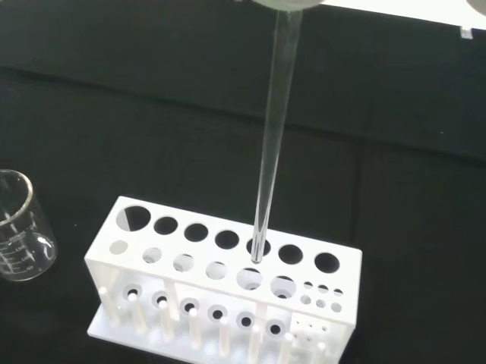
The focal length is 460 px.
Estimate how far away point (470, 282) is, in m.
0.500
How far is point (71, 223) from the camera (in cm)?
52.9
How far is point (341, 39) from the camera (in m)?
0.803
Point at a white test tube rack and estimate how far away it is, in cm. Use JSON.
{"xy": [228, 288], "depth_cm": 38.1}
